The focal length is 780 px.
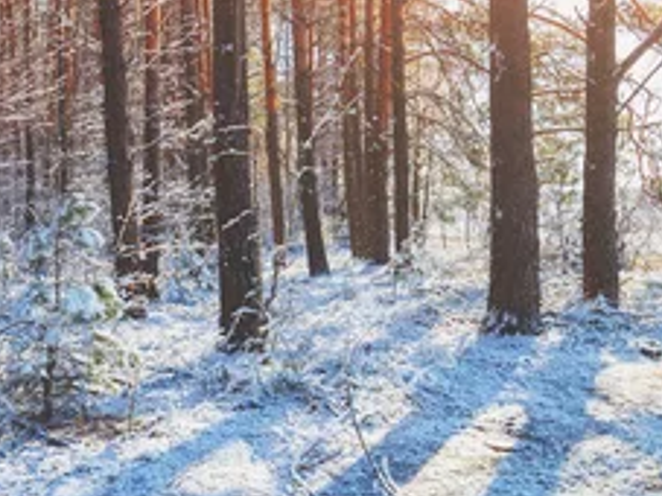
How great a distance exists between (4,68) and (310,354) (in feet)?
16.2

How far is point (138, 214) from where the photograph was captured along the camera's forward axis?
7383 millimetres

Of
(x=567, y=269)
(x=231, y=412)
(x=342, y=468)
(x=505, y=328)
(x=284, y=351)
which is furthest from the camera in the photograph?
(x=567, y=269)

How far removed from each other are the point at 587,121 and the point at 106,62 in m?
5.40

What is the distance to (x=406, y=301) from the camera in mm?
9432

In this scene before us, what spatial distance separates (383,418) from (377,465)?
1028 mm

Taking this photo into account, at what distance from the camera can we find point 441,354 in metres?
6.69

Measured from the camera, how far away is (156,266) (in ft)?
30.8

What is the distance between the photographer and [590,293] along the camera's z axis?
368 inches

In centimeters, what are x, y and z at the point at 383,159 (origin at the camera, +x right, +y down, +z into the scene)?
(74, -139, 1233)

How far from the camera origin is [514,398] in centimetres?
560

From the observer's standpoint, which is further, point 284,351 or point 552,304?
point 552,304

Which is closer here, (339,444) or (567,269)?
(339,444)

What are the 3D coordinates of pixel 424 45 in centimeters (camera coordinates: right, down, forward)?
(178, -411, 1608)

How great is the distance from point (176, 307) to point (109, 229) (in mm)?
1464

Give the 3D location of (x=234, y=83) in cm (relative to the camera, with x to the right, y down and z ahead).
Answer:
(-81, -133, 621)

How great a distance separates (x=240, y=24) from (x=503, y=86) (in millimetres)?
2573

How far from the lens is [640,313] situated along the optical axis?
9.22 meters

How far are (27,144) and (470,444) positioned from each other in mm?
12067

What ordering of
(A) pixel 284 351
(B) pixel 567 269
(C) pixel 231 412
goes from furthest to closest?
1. (B) pixel 567 269
2. (A) pixel 284 351
3. (C) pixel 231 412

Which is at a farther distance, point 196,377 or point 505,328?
point 505,328

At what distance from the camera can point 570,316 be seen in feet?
27.7

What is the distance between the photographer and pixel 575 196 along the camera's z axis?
14.2 m
